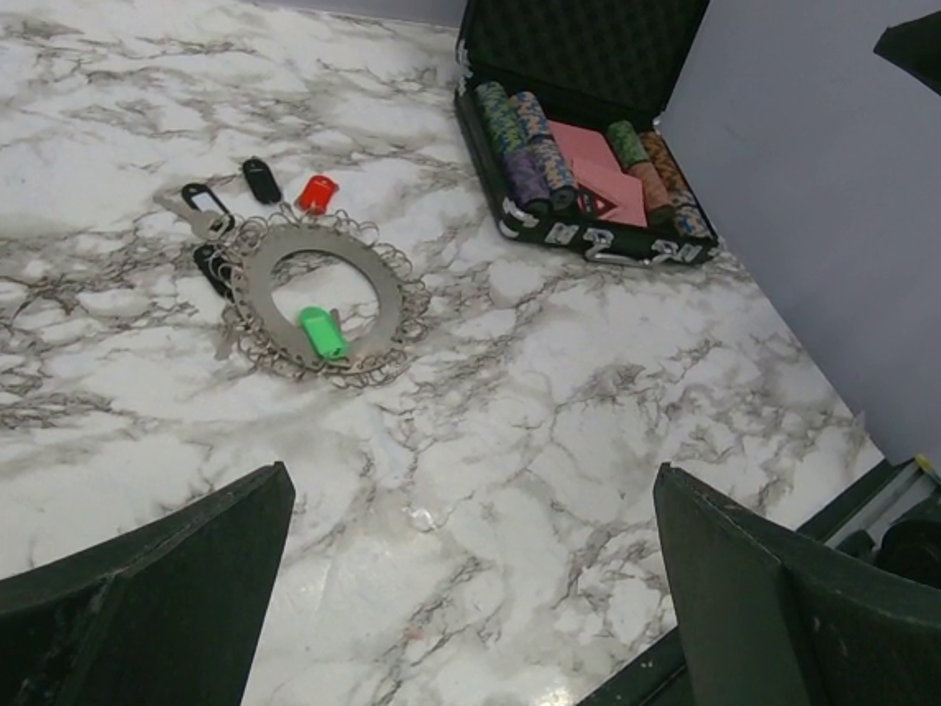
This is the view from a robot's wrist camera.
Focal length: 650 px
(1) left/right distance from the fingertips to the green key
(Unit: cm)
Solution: left 12.4
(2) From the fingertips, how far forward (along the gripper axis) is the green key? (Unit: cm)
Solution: 26.5
